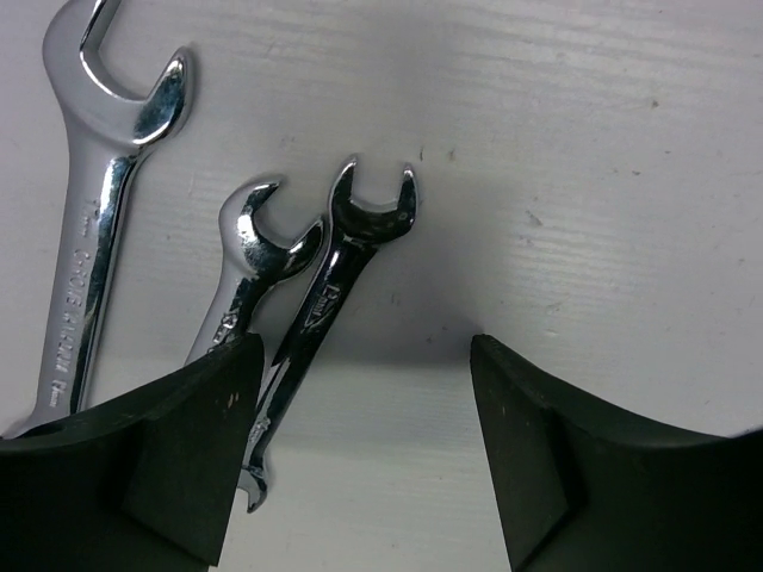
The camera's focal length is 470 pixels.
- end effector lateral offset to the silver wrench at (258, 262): 0.03m to the left
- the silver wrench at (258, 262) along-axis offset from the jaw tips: 0.01m
